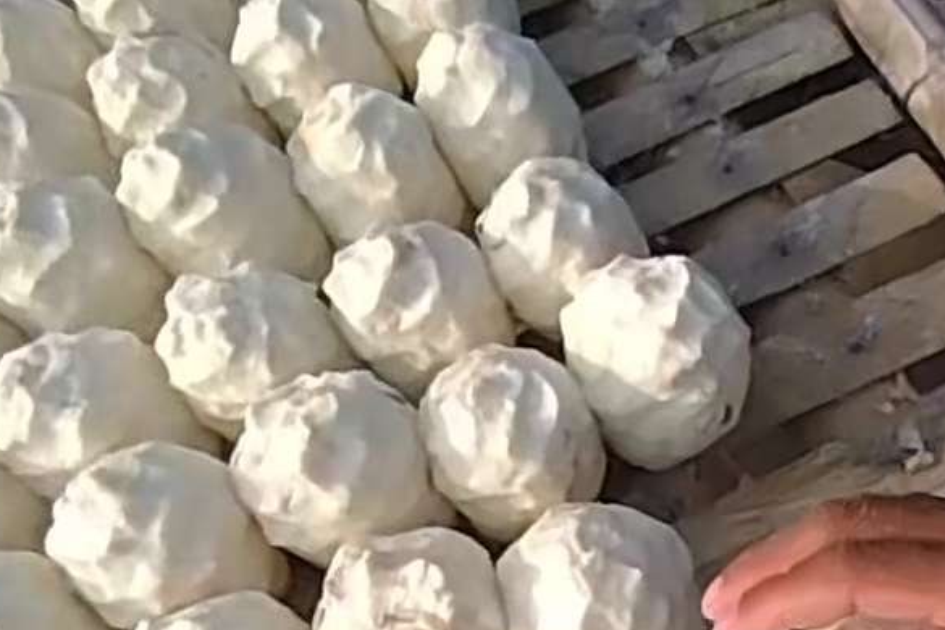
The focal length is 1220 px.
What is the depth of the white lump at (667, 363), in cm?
60.0
